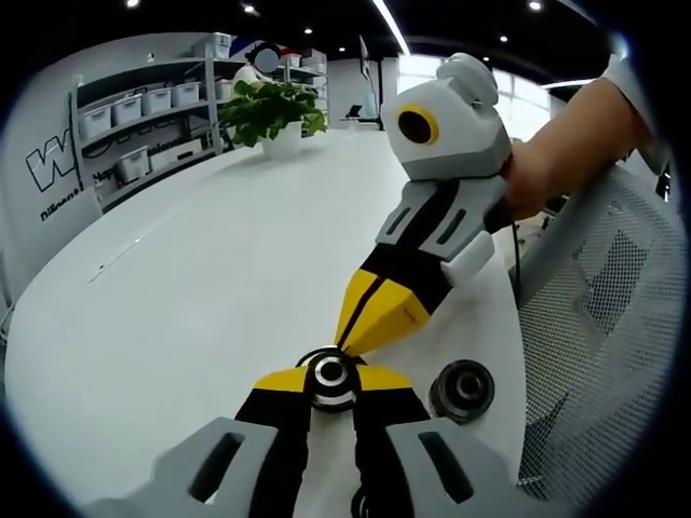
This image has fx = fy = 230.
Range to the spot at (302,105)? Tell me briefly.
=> 22.9 inches.
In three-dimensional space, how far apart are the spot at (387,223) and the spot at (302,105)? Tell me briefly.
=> ~25.6 inches
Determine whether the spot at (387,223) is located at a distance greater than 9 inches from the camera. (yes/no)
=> no
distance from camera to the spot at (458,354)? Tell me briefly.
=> Its depth is about 5.7 inches.
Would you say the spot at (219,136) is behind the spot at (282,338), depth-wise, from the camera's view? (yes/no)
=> yes
